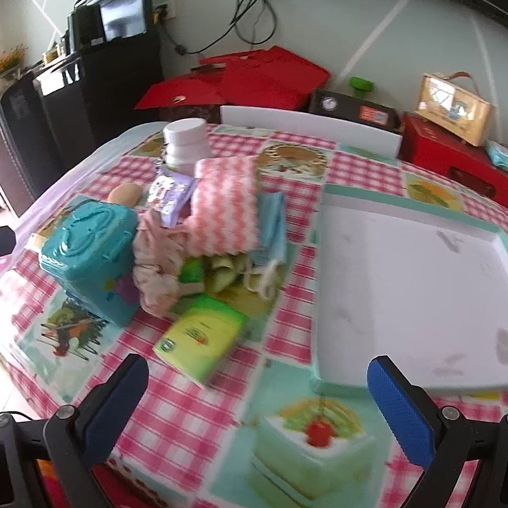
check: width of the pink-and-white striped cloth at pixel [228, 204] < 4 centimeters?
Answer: No.
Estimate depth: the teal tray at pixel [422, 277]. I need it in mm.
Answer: Approx. 239 millimeters.
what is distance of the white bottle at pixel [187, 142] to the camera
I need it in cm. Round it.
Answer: Approx. 26 centimeters.
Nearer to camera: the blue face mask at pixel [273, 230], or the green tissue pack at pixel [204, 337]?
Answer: The green tissue pack.
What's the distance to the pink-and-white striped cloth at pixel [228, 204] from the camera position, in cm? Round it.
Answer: Approx. 23 centimeters.
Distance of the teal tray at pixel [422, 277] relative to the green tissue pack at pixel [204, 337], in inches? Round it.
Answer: Approx. 9 inches.
